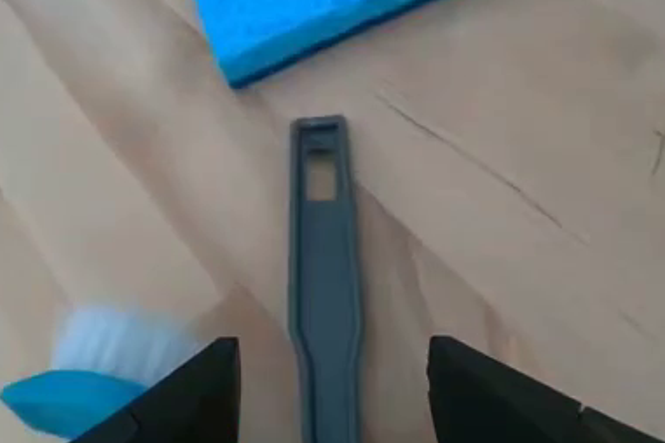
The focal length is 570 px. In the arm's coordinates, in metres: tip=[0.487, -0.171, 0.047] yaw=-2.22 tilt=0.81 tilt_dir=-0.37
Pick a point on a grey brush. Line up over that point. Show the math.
Grey brush: at (323, 333)
Going straight down, the gripper lands at: (373, 407)
Gap right in the picture: about -0.012 m
Gap up in the picture: about 0.020 m
Picture right, in the arm's axes = (cos(yaw), sin(yaw)) = (cos(-2.22), sin(-2.22)) = (-0.605, -0.797)
Picture up, in the arm's axes = (-sin(yaw), cos(yaw)) = (0.797, -0.605)
Move = gap right * picture right + gap up * picture up = -0.012 * (-0.605, -0.797) + 0.020 * (0.797, -0.605) = (0.023, -0.003) m
Target = tip + move = (0.487, -0.171) + (0.023, -0.003) = (0.510, -0.174) m
Length of the move = sqrt(0.023^2 + (-0.003)^2) = 0.023 m
Already lined up (within 0.02 m)? 0.023 >= 0.02, so no
